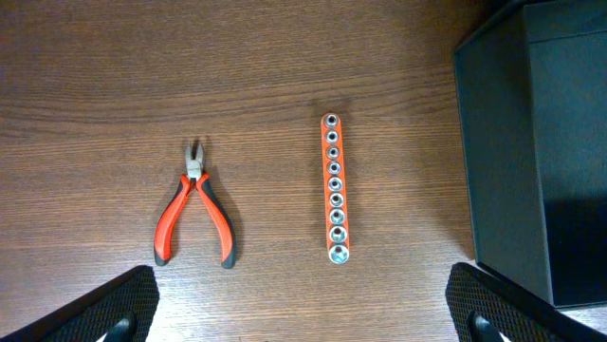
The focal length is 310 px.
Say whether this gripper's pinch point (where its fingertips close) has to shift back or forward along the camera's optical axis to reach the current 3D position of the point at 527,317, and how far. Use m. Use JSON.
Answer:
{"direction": "back", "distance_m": 0.032}

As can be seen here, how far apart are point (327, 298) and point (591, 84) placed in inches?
10.99

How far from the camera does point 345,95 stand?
0.259 m

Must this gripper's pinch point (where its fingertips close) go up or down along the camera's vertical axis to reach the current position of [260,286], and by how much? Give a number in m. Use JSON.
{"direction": "down", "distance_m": 0.067}

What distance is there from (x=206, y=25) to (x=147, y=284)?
23.7 centimetres

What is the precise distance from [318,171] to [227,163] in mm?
79

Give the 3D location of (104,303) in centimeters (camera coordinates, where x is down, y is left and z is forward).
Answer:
(3.1, 4.7, 7.1)

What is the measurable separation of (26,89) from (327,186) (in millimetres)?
283

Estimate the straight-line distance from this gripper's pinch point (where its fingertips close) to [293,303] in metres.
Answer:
0.193

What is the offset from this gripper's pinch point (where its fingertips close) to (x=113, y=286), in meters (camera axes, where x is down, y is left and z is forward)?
(-0.005, 0.047, -0.019)

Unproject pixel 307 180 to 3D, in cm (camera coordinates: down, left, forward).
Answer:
(0.8, -0.3, 26.4)

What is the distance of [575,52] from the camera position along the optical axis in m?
0.245

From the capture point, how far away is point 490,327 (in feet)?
0.251

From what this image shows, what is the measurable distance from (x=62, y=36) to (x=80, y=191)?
138 mm

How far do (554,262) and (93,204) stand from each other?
0.394 m

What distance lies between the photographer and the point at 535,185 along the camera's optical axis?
181 millimetres

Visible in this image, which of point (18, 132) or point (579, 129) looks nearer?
point (579, 129)

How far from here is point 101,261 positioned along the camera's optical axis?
0.911 feet

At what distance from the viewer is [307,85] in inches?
10.23

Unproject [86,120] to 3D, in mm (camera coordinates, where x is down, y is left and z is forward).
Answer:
(-46, 194, 272)

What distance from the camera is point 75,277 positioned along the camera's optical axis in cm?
28.0

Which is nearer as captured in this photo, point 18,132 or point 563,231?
point 563,231

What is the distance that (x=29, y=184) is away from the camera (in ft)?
0.911

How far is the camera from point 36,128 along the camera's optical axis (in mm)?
275

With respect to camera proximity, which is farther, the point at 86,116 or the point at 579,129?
the point at 86,116
